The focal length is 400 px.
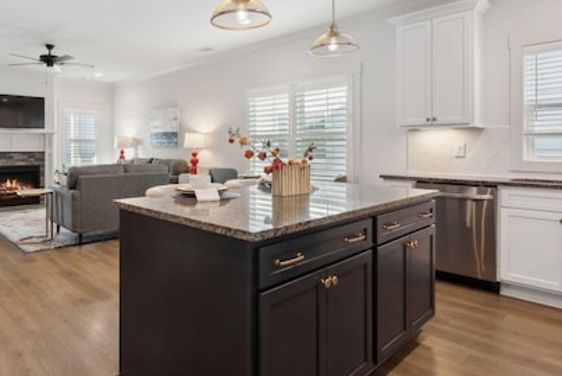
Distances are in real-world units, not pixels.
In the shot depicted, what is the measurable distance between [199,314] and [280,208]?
2.04 feet

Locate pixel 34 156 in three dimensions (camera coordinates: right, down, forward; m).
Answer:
(-5.17, -0.64, 7.70)

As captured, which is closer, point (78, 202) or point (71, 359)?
point (71, 359)

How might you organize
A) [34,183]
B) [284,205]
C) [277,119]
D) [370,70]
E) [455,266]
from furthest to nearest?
[34,183] > [277,119] > [370,70] > [455,266] > [284,205]

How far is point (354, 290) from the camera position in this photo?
2.06 metres

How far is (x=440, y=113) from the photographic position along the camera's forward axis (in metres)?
4.14

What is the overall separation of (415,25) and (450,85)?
703 millimetres

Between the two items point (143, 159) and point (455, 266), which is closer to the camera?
point (455, 266)

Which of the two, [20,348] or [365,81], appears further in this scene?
[365,81]

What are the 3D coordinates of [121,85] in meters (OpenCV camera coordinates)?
(-3.80, -2.44, 8.95)

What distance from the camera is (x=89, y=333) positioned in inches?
104

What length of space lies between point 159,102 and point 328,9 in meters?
4.54

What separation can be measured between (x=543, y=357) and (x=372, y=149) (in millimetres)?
2708

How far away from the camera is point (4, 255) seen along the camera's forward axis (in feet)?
13.8

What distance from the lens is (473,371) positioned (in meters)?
2.56

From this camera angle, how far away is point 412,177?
4232 mm

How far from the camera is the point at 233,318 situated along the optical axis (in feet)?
5.04

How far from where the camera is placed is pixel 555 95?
386 cm

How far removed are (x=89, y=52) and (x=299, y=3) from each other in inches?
151

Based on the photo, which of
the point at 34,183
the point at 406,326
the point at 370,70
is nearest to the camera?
the point at 406,326

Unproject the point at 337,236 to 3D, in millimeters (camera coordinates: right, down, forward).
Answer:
(240, 211, 1915)

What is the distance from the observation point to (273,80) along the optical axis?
5870 mm

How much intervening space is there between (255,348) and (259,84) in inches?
199
